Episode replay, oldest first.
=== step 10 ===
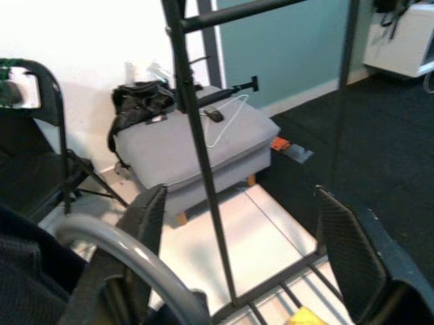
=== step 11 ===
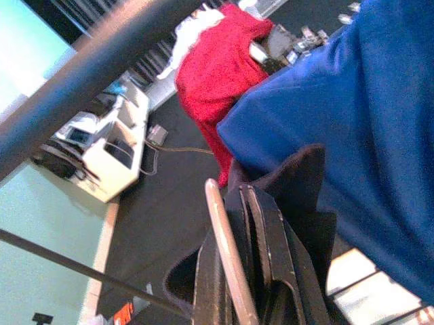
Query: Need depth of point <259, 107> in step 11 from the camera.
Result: Approximately 19.1cm
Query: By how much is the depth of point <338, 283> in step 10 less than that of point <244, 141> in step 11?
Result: 14.1cm
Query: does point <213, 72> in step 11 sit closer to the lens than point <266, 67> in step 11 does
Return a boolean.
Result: False
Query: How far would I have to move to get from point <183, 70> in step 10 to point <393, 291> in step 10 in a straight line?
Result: Approximately 32.1cm
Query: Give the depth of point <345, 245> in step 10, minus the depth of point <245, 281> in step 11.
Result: 2.2cm
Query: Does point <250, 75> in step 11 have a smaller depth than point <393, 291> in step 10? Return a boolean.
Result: False
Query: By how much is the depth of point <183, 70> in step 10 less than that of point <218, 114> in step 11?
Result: 84.1cm
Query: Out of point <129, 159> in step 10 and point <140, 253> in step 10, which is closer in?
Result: Point <140, 253> in step 10
